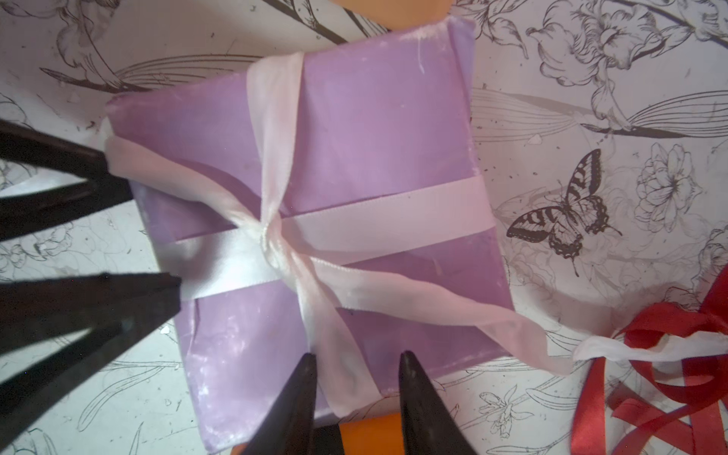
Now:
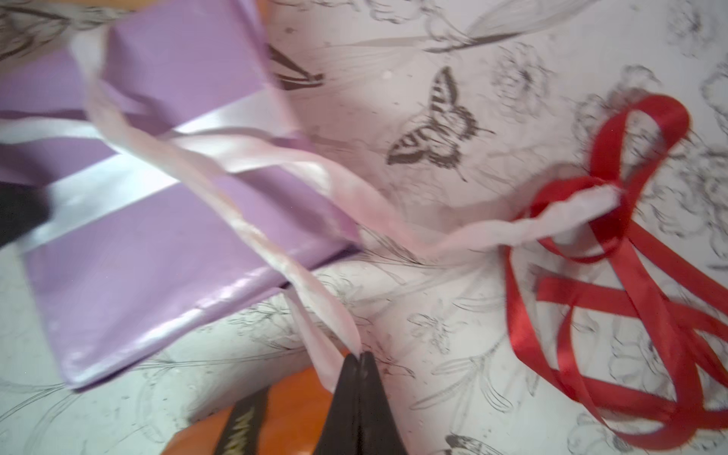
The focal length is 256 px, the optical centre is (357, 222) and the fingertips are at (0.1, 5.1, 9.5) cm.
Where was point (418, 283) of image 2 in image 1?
[500, 364]
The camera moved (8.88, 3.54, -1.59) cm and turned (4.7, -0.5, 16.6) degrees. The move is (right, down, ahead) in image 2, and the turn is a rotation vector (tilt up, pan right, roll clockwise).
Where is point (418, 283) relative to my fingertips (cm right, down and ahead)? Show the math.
Match in image 1: (500, 364)
Lens distortion: small
With the camera's turn undone = (500, 364) rotated by (-4.7, 0.5, -16.6) degrees = (549, 343)
Shift in x = 549 − 418 = 131 px
Pixels from centre = 549 − 357 = 192 px
Depth = (focal length × move right − pixels from centre × move ahead) ÷ shift = (256 × 8.88 − 192 × (-1.59)) ÷ 131 = (2273.28 − (-305.28)) ÷ 131 = 2578.56 ÷ 131 = 19.7 cm
Right of the camera ≈ 4.7 cm
Down from the camera ≈ 4.3 cm
Offset = (right, down, depth) − fingertips = (4.7, 4.3, 19.7) − (0.1, 5.1, 9.5) = (4.6, -0.8, 10.2) cm
Would closing now pinch that exact spot? no
